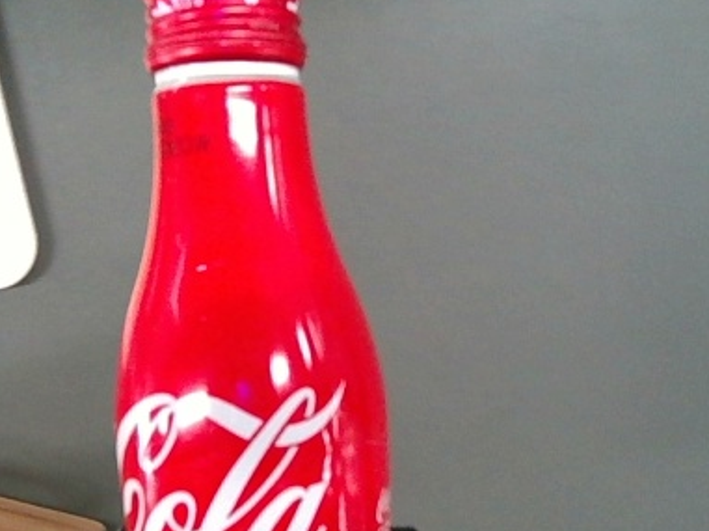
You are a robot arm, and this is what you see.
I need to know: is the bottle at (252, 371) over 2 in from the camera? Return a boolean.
true
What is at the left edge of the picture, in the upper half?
It is part of a flat white object with a rounded corner.
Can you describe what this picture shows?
A shiny red bottle with white script lettering is seen up close against a plain grey surface, with parts of a white object and a brown object at the left edge.
